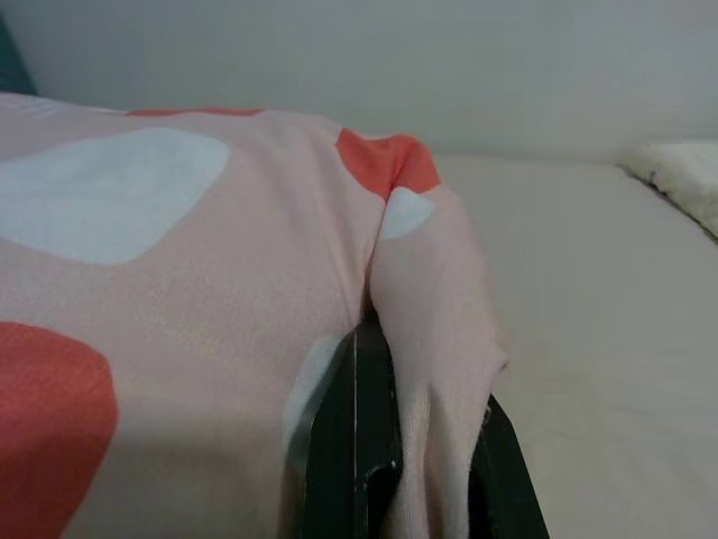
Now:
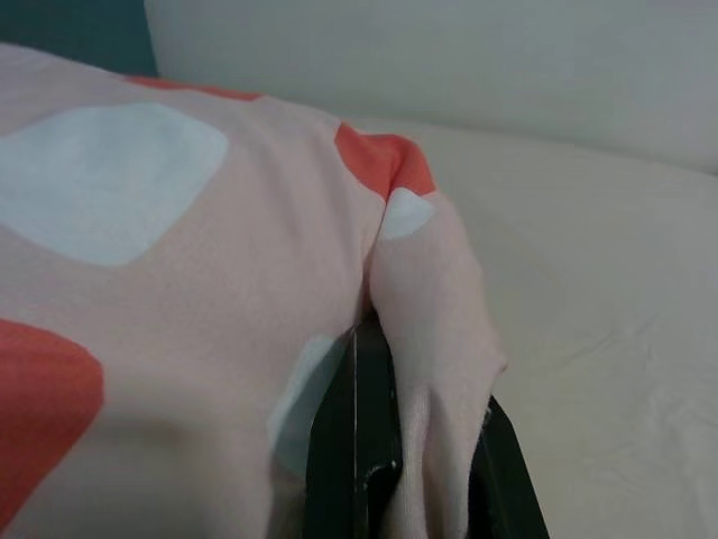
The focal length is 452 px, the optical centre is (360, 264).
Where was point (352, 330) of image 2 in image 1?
moved
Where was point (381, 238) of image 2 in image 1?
moved
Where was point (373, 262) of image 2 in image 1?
moved
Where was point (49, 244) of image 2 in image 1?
moved
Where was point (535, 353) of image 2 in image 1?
hidden
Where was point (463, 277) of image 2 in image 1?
moved
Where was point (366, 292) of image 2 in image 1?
moved
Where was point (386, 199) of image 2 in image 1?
moved
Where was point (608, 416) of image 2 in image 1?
hidden
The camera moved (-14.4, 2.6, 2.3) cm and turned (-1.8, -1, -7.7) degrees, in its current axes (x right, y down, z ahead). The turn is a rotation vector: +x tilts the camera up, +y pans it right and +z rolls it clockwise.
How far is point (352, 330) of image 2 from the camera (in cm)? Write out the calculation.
Same point in image 1: it moved, so can't triangulate
Depth by eye ~ 9.7 cm
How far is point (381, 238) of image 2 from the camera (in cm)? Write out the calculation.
Same point in image 1: it moved, so can't triangulate
Depth by eye ~ 10.7 cm
